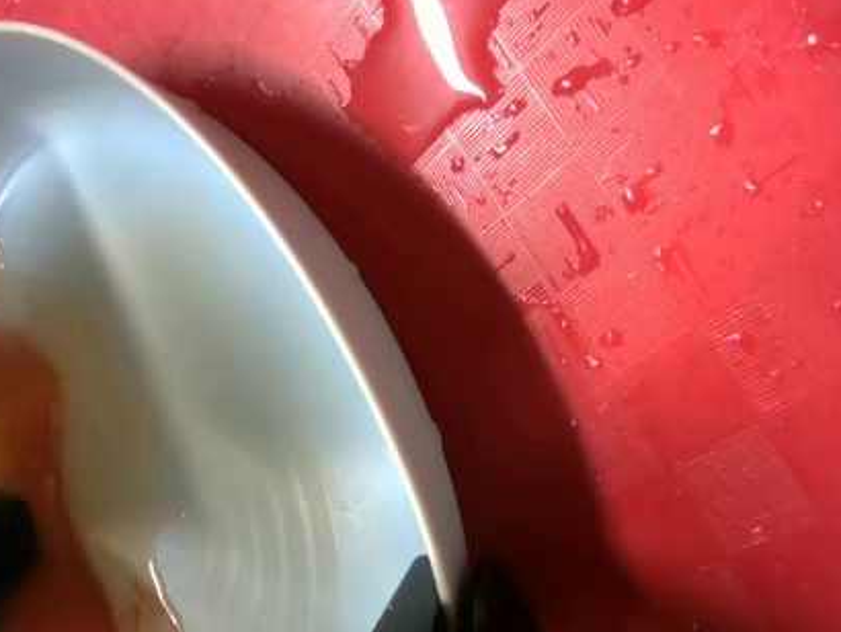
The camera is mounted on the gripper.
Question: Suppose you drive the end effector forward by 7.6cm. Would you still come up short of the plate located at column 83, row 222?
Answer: no

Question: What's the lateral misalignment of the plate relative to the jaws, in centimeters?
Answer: left by 7.5

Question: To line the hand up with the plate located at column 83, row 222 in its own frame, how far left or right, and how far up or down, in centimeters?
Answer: left by 7.5 and up by 3.8

